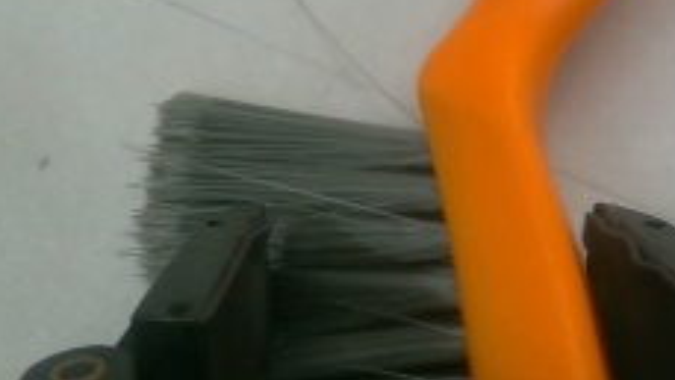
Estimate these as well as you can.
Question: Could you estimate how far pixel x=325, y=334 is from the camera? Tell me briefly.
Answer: Along the camera's viewing axis, pixel x=325, y=334 is 0.098 metres out.

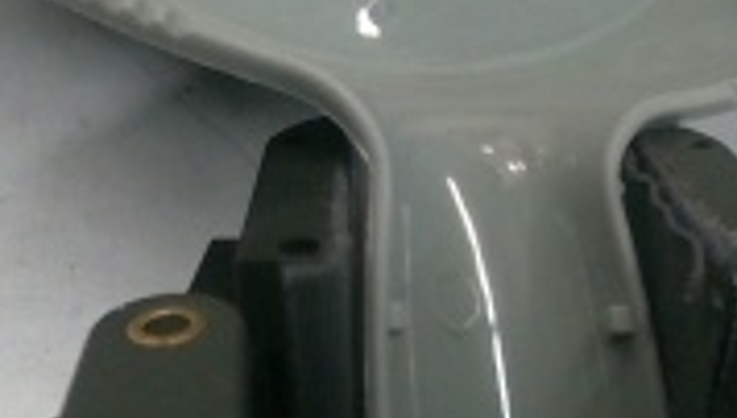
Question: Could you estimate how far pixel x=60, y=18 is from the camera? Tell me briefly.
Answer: Along the camera's viewing axis, pixel x=60, y=18 is 0.128 metres out.

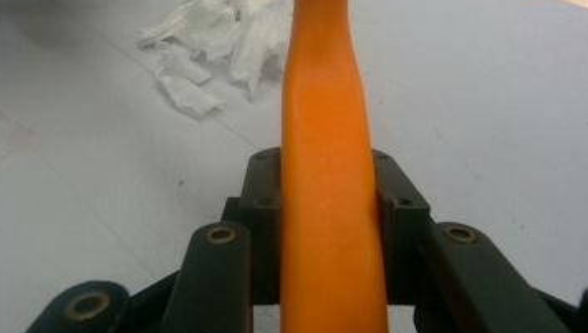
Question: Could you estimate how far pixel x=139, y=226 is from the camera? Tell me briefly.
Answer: Along the camera's viewing axis, pixel x=139, y=226 is 0.195 metres out.

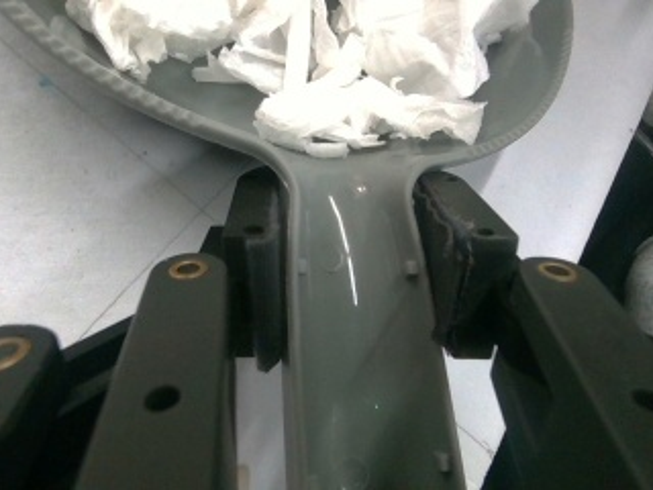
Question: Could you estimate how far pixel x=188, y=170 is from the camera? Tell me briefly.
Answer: Along the camera's viewing axis, pixel x=188, y=170 is 0.117 metres out.

